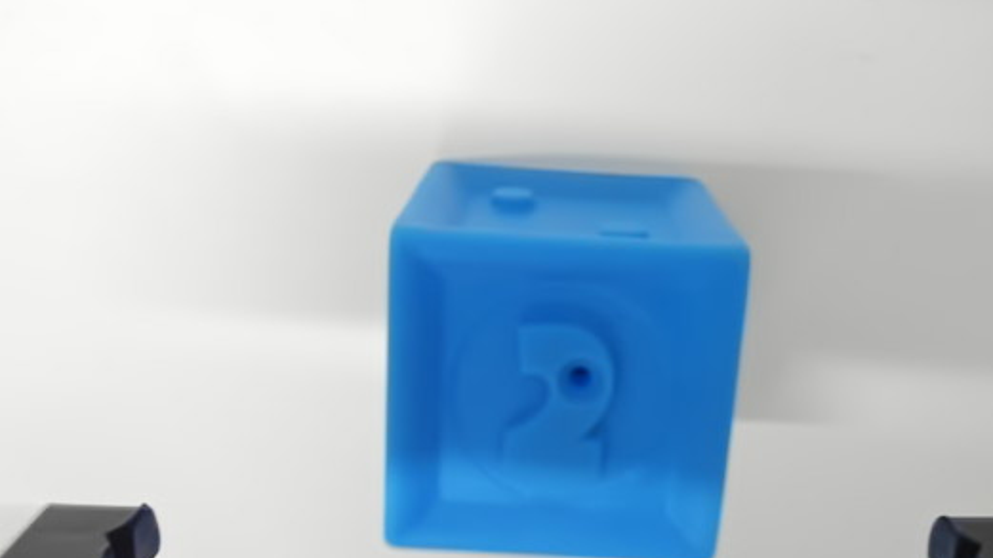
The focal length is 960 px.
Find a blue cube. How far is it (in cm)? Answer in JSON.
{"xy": [568, 303], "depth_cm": 14.5}
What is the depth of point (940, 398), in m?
0.201
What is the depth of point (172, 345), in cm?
19.8
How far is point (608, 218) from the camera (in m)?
0.160
